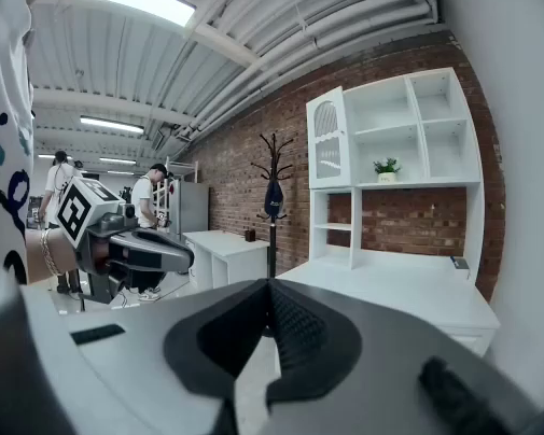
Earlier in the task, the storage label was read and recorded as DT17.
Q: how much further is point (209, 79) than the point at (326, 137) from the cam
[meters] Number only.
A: 0.79
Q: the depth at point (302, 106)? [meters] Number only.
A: 1.44
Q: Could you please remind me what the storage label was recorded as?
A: The storage label was recorded as DT17.
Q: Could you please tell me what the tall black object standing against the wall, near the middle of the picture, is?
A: A coat rack
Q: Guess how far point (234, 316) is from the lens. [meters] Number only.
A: 0.08
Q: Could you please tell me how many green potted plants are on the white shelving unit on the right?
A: One
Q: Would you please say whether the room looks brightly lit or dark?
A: Brightly lit
